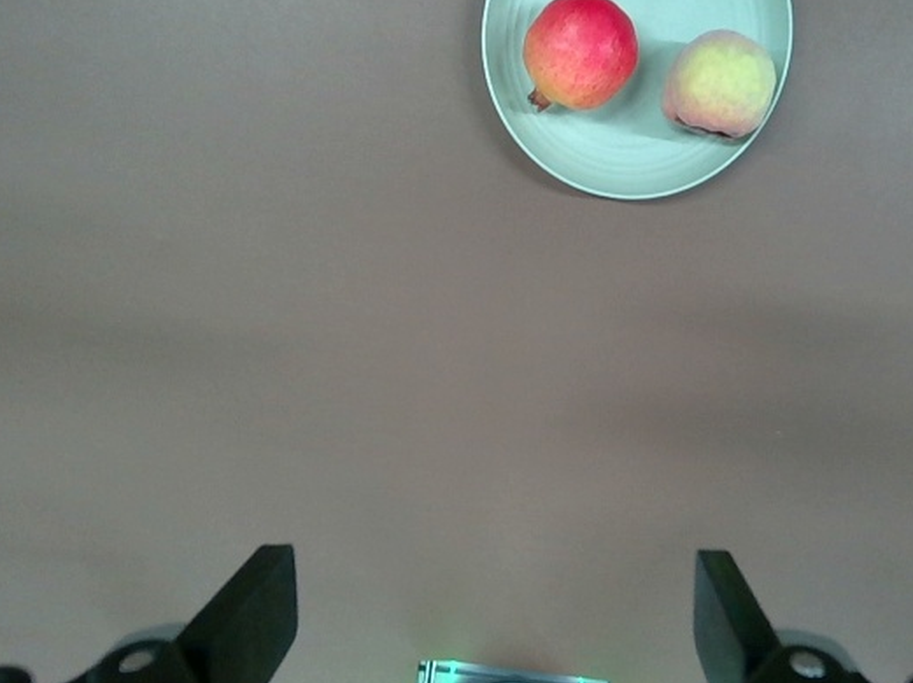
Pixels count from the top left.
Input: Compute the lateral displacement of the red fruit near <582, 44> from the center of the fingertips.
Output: Right by 3.8 cm.
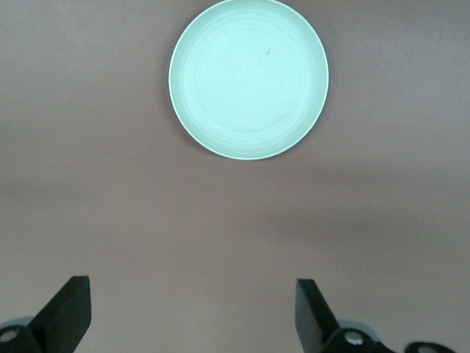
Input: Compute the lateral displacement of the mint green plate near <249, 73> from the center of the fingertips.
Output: Right by 5.9 cm.
